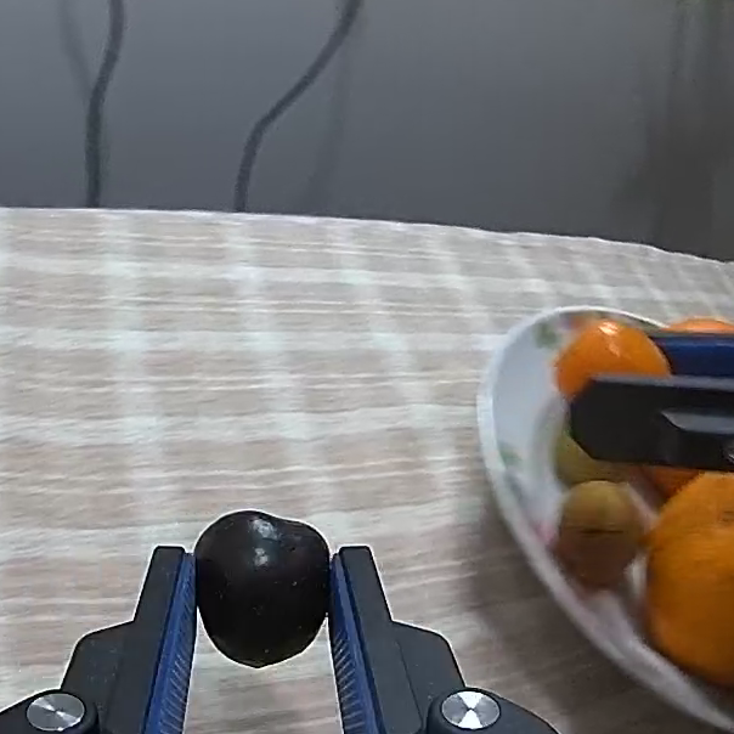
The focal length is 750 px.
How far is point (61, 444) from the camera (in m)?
0.21
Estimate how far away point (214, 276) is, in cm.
28.1
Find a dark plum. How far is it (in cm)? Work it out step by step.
Pixel: (263, 586)
Edge pixels: (260, 511), (264, 667)
Apparent size = √((264 - 260)² + (667 - 511)²) = 156 px
Real size ≈ 2.6 cm
Depth = focal length × real size / apparent size = 750 × 2.6 / 156 = 12.5 cm
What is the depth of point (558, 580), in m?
0.17
